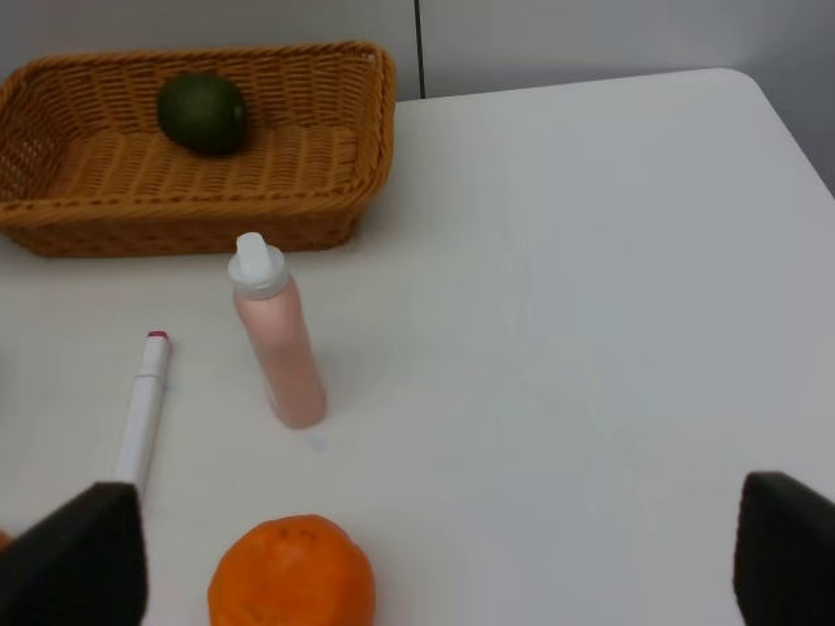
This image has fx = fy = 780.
In the left-right direction, the pink bottle is displaced from the claw by 0.071 meters to the left.
Taken left-right from the claw, the tangerine is located 0.057 meters to the left.
The tangerine lies at roughly 0.339 meters from the camera.
